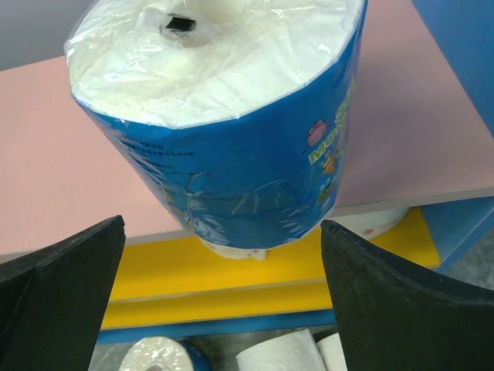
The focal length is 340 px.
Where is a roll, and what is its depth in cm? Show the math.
Position in the image: (288, 353)
Edge pixels: (245, 350), (317, 350)
Span in pixels = 317 - 245 = 72 px
Real span ≈ 9.2 cm
Distance = focal length × real span / span in pixels = 340 × 9.2 / 72 = 43.4 cm
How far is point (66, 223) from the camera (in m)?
0.215
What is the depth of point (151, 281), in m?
0.322
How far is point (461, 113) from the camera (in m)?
0.194
